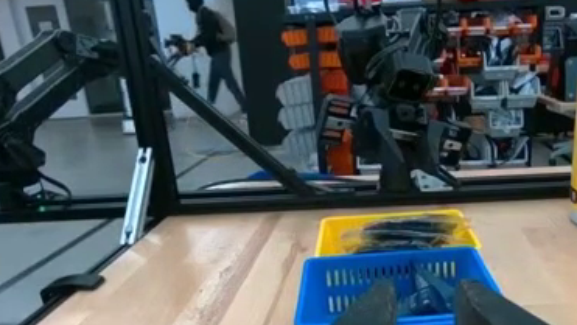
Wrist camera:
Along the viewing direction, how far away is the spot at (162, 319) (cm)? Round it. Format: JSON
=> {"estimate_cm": 49}
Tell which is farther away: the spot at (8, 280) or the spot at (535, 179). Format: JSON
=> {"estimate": "spot at (8, 280)"}
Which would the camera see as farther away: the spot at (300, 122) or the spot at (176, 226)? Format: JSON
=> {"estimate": "spot at (300, 122)"}
